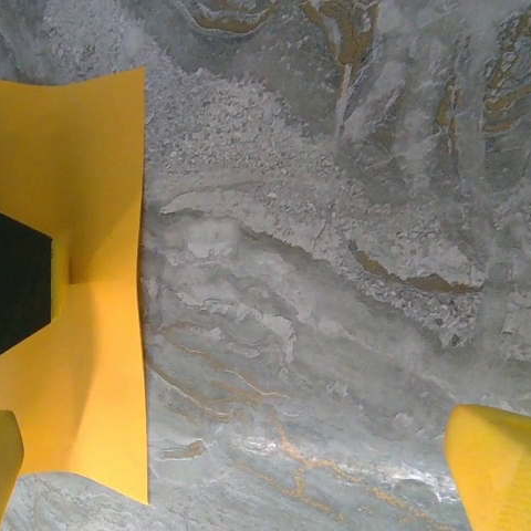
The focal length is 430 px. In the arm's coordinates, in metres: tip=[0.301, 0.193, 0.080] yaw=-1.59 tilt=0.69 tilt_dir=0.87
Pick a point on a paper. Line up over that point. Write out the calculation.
Paper: pixel (49, 155)
Spot straight below the gripper: (335, 363)
Gap right in the picture ≈ -0.145 m
Gap up in the picture ≈ 0.090 m
Picture right, in the arm's axes = (cos(yaw), sin(yaw)) = (cos(-1.59), sin(-1.59)) = (-0.019, -1.000)
Picture up, in the arm's axes = (-sin(yaw), cos(yaw)) = (1.000, -0.019)
Move = gap right × picture right + gap up × picture up = -0.145 × (-0.019, -1.000) + 0.090 × (1.000, -0.019) = (0.093, 0.143) m
Target = tip + move = (0.301, 0.193) + (0.093, 0.143) = (0.394, 0.336) m
Distance to move = √(0.093² + 0.143²) = 0.171 m
Lined up before the move (within 0.02 m)? 0.171 ≥ 0.02, so no
